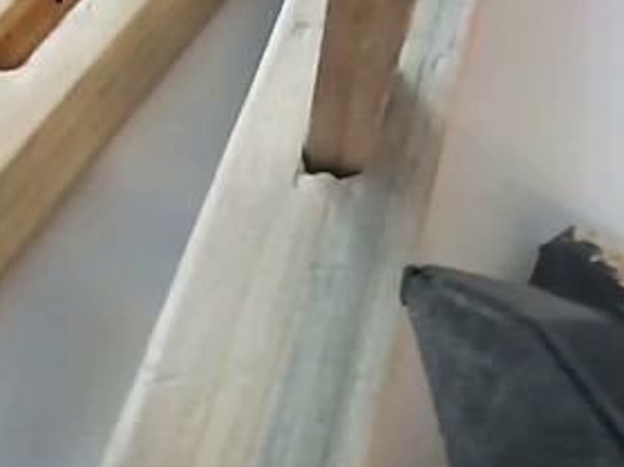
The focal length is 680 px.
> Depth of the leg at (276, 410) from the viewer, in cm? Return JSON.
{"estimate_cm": 9.6}
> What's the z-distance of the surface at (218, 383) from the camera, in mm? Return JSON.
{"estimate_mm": 97}
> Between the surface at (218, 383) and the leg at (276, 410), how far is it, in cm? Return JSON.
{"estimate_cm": 0.9}
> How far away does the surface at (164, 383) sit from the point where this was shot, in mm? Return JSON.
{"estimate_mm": 95}
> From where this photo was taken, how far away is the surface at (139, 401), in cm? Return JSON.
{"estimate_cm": 9.4}
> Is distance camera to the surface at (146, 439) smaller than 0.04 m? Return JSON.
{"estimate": false}
